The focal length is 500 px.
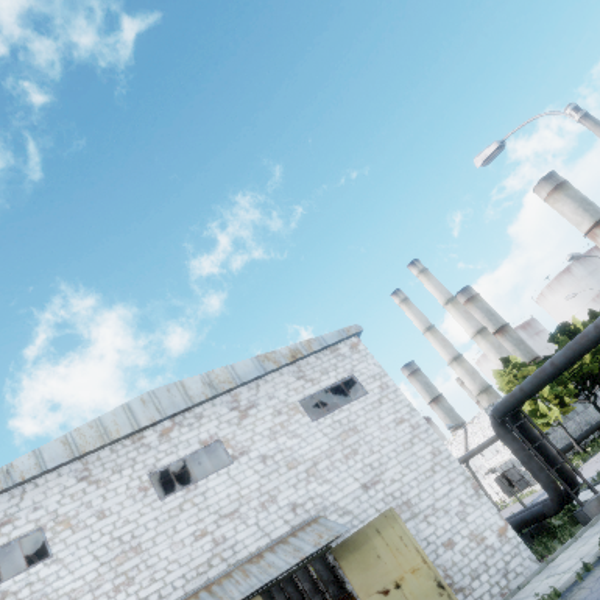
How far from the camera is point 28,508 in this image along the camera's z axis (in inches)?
575

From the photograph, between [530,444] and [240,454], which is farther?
[530,444]

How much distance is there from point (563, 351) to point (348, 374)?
7.78 meters

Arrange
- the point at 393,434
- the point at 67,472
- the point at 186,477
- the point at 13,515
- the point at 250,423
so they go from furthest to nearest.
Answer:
the point at 186,477 > the point at 393,434 > the point at 250,423 > the point at 67,472 > the point at 13,515

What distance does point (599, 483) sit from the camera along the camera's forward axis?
26.0 m

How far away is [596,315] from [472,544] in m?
38.9

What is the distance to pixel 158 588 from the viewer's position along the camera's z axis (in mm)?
14097

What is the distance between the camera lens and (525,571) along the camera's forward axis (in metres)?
17.3

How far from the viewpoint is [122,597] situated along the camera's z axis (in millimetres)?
13695

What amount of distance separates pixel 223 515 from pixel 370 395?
7.79 meters

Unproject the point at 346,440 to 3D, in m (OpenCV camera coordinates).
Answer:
(1.74, 5.54, 18.93)

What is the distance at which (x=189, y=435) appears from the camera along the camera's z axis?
1750cm

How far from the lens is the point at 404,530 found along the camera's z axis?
1513 centimetres

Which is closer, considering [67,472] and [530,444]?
[67,472]

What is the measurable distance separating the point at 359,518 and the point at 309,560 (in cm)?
238

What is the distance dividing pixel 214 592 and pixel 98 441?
629 centimetres

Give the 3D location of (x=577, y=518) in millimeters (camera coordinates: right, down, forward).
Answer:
(10511, 8495, 19252)

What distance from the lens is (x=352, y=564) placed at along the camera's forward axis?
15.6 metres

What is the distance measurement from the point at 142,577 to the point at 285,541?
15.1ft

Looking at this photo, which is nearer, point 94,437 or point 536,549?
point 94,437

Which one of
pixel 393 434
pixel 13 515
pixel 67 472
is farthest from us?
pixel 393 434

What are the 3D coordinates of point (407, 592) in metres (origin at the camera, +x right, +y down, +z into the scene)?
(3.25, 9.04, 14.72)

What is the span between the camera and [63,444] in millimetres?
15868
